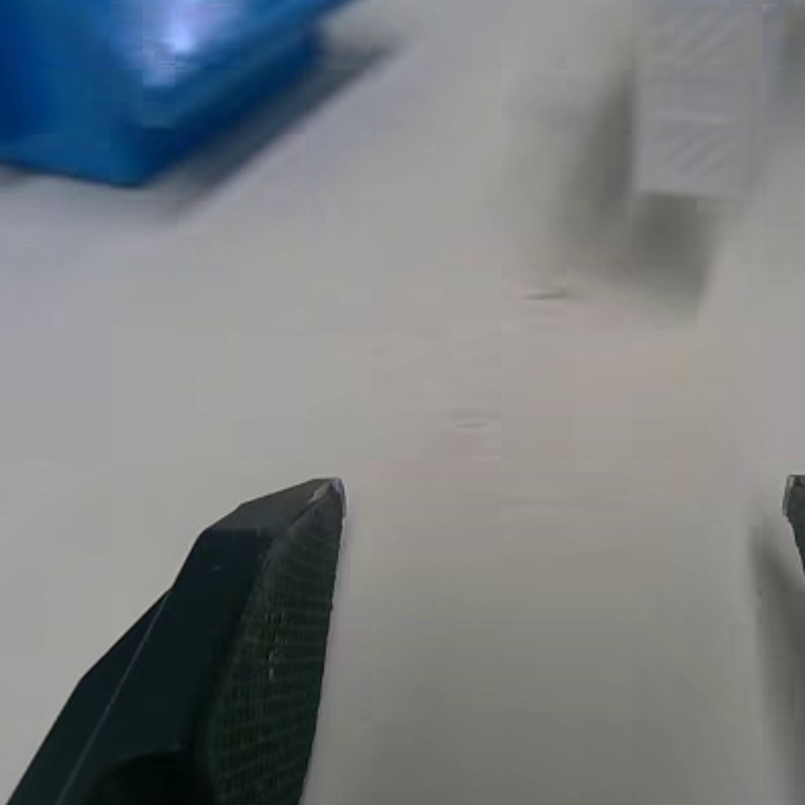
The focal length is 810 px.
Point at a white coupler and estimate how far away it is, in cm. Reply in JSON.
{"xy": [712, 66], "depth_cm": 12.5}
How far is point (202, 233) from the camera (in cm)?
17.7
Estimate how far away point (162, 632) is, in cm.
6.6
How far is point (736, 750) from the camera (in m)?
0.089
